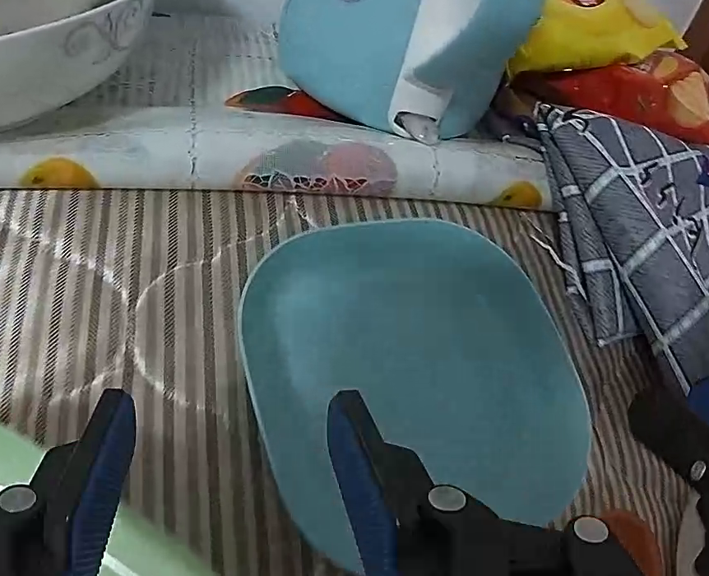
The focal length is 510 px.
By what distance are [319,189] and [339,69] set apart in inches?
3.08

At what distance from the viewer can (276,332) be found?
7.62 inches

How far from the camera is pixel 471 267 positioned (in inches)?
9.39

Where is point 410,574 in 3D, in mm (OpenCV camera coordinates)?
(11, 45, 72)

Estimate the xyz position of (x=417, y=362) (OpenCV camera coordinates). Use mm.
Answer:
(28, 32, 216)

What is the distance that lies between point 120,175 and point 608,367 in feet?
0.91

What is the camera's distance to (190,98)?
27.2 cm

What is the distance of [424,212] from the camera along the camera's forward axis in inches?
10.93

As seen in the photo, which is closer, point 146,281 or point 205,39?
point 146,281

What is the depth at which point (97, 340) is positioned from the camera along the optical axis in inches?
7.08

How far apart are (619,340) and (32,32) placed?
33.9 centimetres

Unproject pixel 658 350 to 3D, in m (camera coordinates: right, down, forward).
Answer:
(0.170, 0.034, 0.241)

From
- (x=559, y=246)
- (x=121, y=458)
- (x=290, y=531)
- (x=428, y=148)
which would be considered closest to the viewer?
(x=121, y=458)

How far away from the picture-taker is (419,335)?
0.22 metres

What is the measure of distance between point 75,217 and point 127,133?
0.05 meters

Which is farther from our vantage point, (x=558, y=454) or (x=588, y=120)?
(x=588, y=120)

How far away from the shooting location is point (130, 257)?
8.02 inches

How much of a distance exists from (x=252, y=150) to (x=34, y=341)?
12.9 centimetres

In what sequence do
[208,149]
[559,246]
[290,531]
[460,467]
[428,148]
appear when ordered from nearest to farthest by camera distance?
1. [290,531]
2. [460,467]
3. [208,149]
4. [428,148]
5. [559,246]

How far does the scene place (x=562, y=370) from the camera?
214mm

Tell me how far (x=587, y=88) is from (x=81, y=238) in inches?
14.34

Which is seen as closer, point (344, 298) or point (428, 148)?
point (344, 298)

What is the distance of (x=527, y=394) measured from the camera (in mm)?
218
